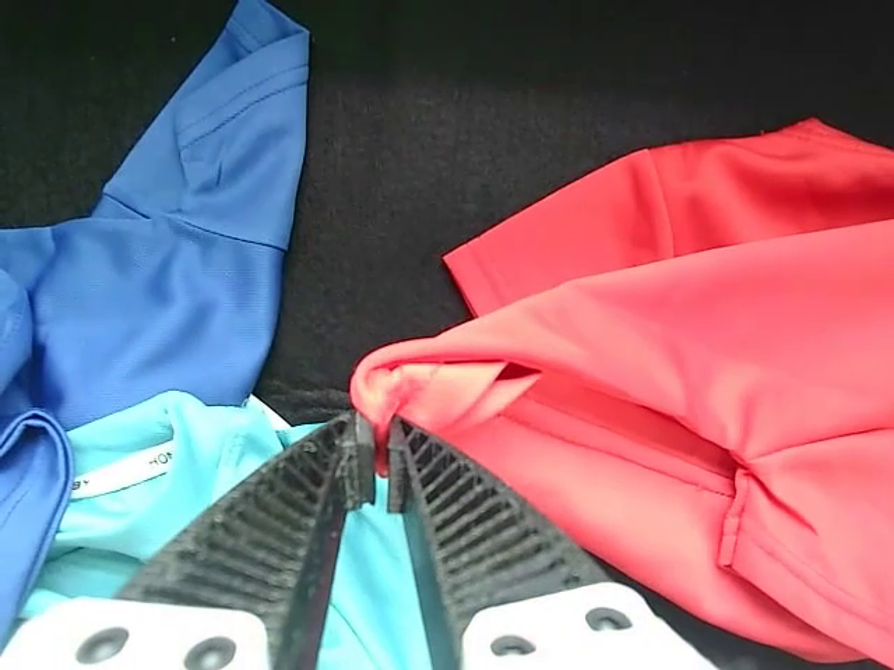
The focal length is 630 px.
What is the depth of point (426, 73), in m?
0.276
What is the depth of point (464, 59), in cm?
27.5
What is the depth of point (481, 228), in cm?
27.0
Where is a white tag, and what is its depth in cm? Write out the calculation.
Position in the image: (147, 464)
Edge pixels: (71, 493), (171, 455)
Size in the image = sqrt((171 - 71)^2 + (493 - 455)^2) = 107 px
Physical size ≈ 4.0 cm
Distance = focal length * physical size / size in the image = 630 * 4.0 / 107 = 23.6 cm
